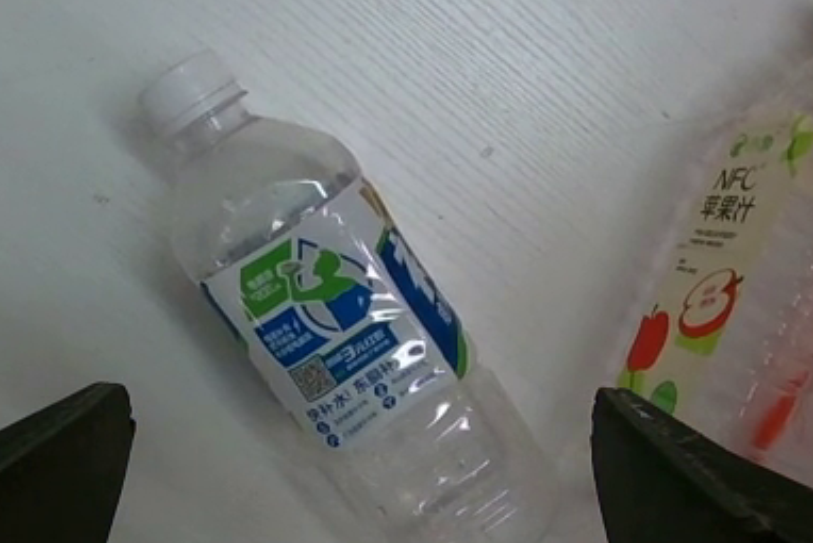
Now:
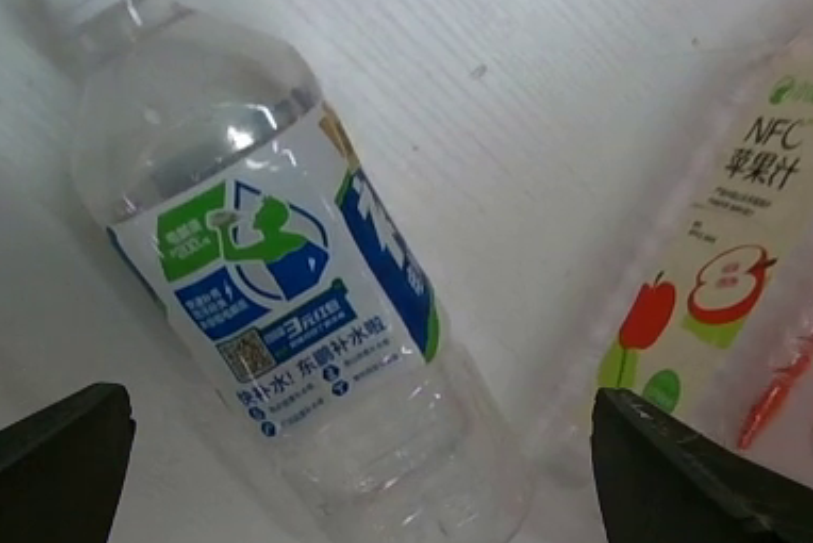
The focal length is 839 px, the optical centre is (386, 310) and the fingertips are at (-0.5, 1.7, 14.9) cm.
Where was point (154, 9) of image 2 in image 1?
[229, 118]
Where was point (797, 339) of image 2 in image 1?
[767, 342]
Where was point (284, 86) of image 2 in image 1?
[330, 169]
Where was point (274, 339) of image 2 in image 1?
[334, 364]
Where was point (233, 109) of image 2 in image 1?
[292, 185]
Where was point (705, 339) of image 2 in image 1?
[693, 351]
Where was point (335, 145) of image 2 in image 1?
[373, 209]
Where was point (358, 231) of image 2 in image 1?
[396, 273]
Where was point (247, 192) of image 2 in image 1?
[308, 246]
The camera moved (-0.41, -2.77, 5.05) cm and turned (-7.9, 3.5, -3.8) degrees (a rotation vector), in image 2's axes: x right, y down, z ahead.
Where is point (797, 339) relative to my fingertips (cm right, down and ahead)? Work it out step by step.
Match in image 1: (767, 342)
Lens distortion: small
With the camera's turn undone = (767, 342) rotated by (7.9, -3.5, 3.8) degrees = (708, 250)
Shift in x = 708 - 797 = -89 px
Pixels from centre = 708 - 386 = 322 px
Depth = (focal length * move right - pixels from centre * move ahead) / shift = (839 * (-0.41) - 322 * 5.05) / (-89) = (-343.99 - 1626.1) / (-89) = -1970.09 / (-89) = 22.1 cm
Right of the camera = (x - centre x) * depth / focal length = (797 - 386) * 22.1 / 839 = 10.8 cm
Down from the camera = (y - centre y) * depth / focal length = (339 - 310) * 22.1 / 839 = 0.8 cm
Offset = (right, down, depth) - fingertips = (10.8, 0.8, 22.1) - (-0.5, 1.7, 14.9) = (11.3, -0.9, 7.2) cm
Would closing now pinch that exact spot? no
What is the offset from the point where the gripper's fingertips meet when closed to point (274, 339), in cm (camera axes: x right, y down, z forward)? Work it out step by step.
Match in image 1: (334, 364)
Lens distortion: small
With the camera's turn undone = (334, 364) rotated by (7.9, -3.5, 3.8) degrees = (283, 243)
Shift in y = 243 - 339 = -96 px
Pixels from centre = 243 - 310 = -67 px
Depth = (focal length * move down - pixels from centre * move ahead) / shift = (839 * (-2.77) - (-67) * 5.05) / (-96) = (-2324.03 - (-338.35)) / (-96) = -1985.68 / (-96) = 20.7 cm
Right of the camera = (x - centre x) * depth / focal length = (274 - 386) * 20.7 / 839 = -2.8 cm
Down from the camera = (y - centre y) * depth / focal length = (339 - 310) * 20.7 / 839 = 0.7 cm
Offset = (right, down, depth) - fingertips = (-2.8, 0.7, 20.7) - (-0.5, 1.7, 14.9) = (-2.3, -1.0, 5.8) cm
Would closing now pinch that exact spot? no
